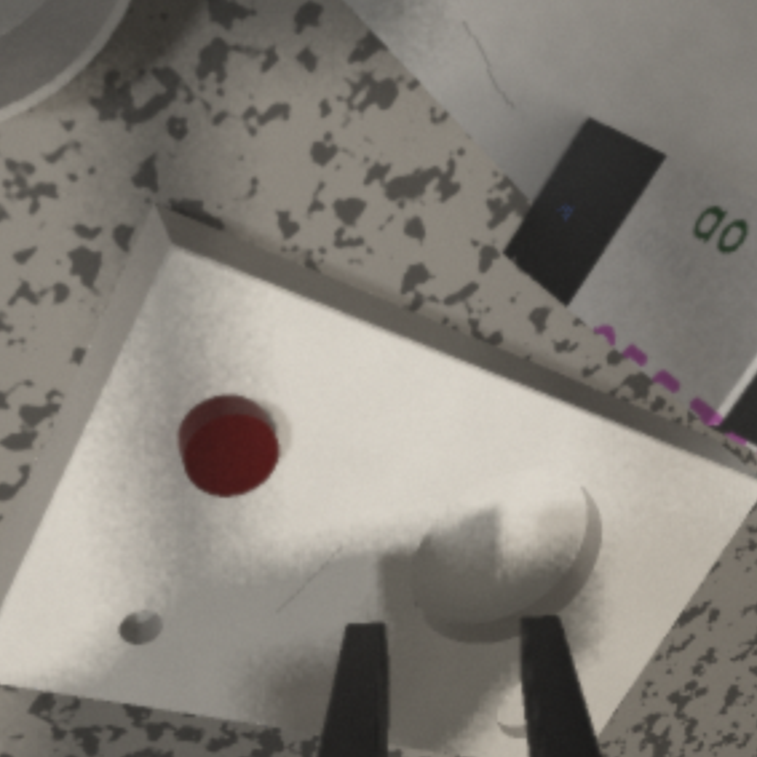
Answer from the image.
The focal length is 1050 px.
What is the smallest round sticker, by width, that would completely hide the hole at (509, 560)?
3.8 centimetres
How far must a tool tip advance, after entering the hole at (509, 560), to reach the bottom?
0.6 centimetres
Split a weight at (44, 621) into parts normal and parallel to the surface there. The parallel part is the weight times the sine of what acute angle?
0°
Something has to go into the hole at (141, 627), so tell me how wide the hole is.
0.7 centimetres
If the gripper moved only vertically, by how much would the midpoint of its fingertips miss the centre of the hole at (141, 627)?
4.5 centimetres
